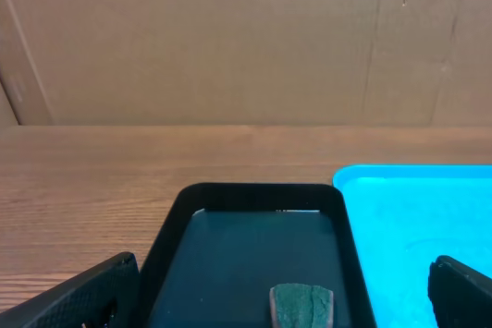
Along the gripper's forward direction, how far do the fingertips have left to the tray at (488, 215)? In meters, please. 0.23
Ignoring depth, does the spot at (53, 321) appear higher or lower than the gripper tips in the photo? lower
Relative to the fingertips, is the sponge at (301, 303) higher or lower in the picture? lower
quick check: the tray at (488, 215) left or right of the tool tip right
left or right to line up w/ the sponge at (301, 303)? right
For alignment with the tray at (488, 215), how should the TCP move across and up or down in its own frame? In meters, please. 0.25 right and 0.15 down
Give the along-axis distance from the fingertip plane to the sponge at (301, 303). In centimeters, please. 9
